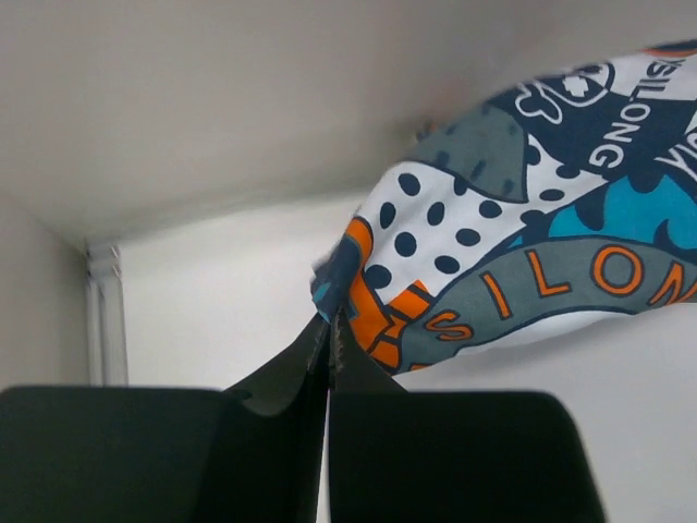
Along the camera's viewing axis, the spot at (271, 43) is 373 millimetres out.
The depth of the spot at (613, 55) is 503 millimetres.
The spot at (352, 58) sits 412 millimetres from the camera.
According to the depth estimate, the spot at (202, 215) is 600 millimetres from the camera.
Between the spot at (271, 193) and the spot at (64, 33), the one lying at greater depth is the spot at (271, 193).
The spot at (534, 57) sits 473 millimetres from the camera.
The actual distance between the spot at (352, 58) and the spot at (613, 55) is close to 328 millimetres.
